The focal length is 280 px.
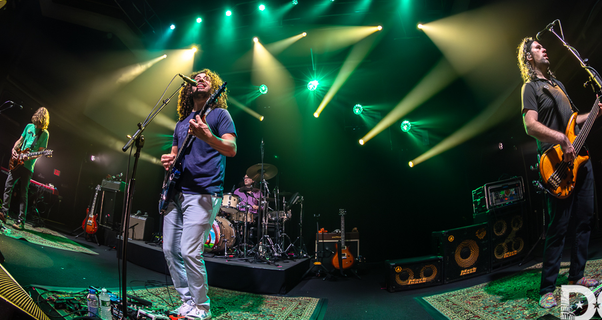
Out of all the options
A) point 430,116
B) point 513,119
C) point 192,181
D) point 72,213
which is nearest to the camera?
point 192,181

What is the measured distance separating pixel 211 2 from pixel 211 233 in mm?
4686

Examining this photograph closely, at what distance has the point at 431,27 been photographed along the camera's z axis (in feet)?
19.2

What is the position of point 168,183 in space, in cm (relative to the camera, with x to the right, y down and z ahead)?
(-111, 20, 232)

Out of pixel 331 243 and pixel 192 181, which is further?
pixel 331 243

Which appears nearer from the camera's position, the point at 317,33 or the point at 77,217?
the point at 77,217

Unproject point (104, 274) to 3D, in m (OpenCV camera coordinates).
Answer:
(-2.12, 1.24, 2.95)

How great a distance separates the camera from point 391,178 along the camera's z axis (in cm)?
746

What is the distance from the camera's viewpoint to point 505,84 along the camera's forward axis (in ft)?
11.7

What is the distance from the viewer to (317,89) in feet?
25.9

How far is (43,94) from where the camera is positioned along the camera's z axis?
264 cm

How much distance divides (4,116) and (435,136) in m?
7.44

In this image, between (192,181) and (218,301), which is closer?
(192,181)

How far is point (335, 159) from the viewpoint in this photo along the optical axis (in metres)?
8.00

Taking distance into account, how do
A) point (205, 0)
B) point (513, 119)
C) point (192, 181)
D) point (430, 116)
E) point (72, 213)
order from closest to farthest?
point (192, 181) → point (72, 213) → point (513, 119) → point (205, 0) → point (430, 116)

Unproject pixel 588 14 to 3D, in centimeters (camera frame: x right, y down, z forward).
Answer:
(238, -121, 239)

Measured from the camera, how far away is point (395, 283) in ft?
12.4

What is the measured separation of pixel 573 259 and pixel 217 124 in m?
3.02

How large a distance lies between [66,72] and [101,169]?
106 centimetres

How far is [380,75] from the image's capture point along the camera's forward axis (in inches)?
295

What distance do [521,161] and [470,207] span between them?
3346mm

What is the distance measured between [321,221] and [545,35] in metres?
6.15

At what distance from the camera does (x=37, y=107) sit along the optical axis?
2.55 meters
